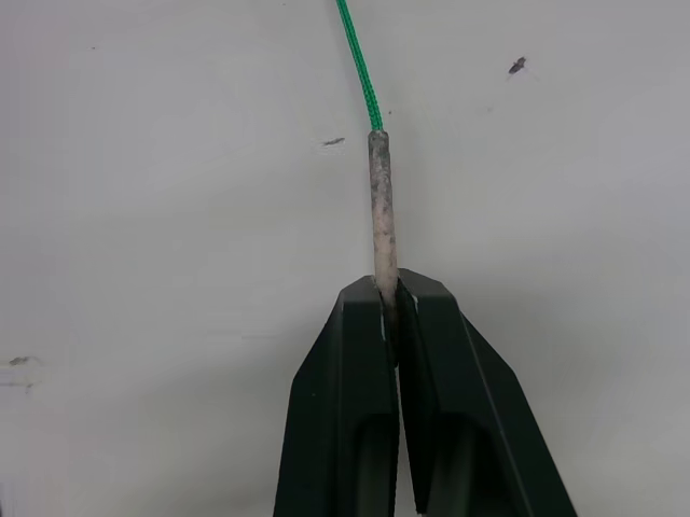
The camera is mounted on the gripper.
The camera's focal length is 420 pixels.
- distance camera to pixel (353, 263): 10.3 cm
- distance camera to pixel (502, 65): 12.3 cm
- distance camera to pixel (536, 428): 6.0 cm
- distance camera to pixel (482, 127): 11.6 cm
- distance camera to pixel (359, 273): 10.2 cm
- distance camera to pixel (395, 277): 9.1 cm
